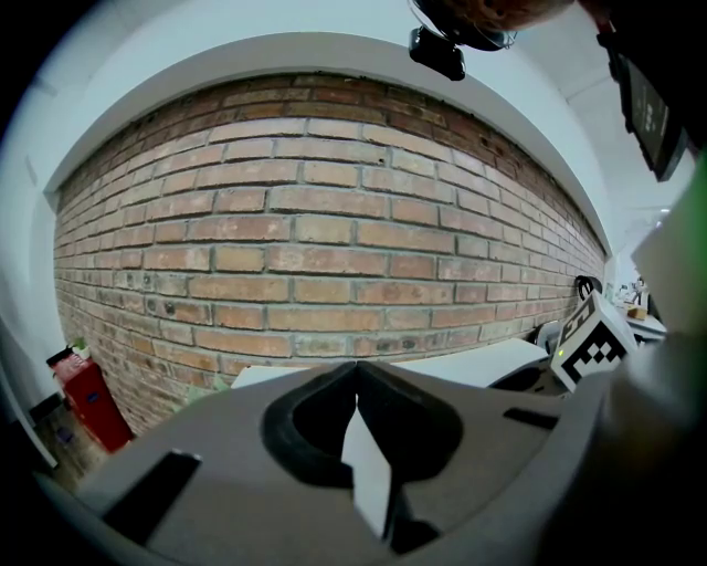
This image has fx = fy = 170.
(1) Kindly provide the distance between the surface at (419,263) and the surface at (351,202).
(A) 18.4 centimetres
(B) 33.0 centimetres
(C) 59.0 centimetres
Solution: A
(2) distance from camera to the surface at (240,150)?
(A) 15.6 centimetres
(B) 25.5 centimetres
Solution: B
(3) depth of the surface at (419,263)
(A) 33.6 centimetres
(B) 53.9 centimetres
(C) 138.7 centimetres
(D) 86.5 centimetres
Solution: A
(4) please estimate depth for the surface at (322,163)
(A) 8.6 centimetres
(B) 15.7 centimetres
(C) 28.6 centimetres
(D) 4.7 centimetres
Solution: C
(5) What's the camera's distance to the surface at (402,134)?
(A) 30.0 centimetres
(B) 63.5 centimetres
Solution: A
(6) Measured from the camera, is the surface at (351,202) farther than the surface at (477,341)?
(A) No
(B) Yes
Solution: A
(7) I'm wondering how far the surface at (402,134) is from the surface at (322,163).
(A) 20.4 centimetres
(B) 9.5 centimetres
(C) 93.5 centimetres
(D) 43.7 centimetres
Solution: A
(8) please estimate depth for the surface at (337,318)
(A) 48.3 centimetres
(B) 32.2 centimetres
Solution: B
